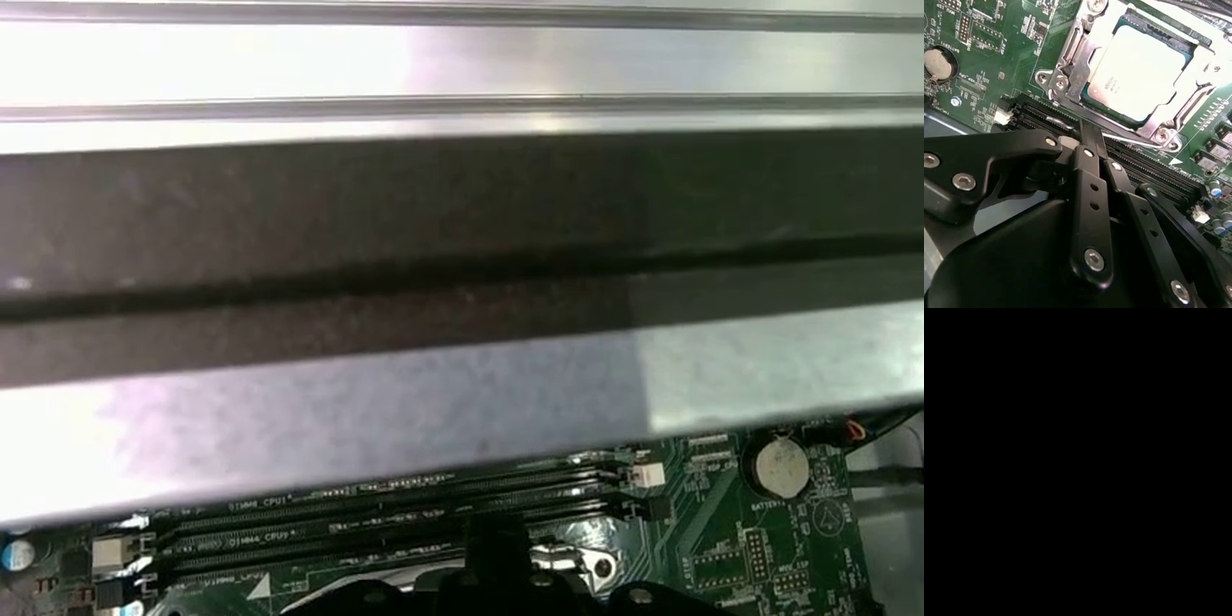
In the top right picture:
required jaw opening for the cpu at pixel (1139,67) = 4 cm
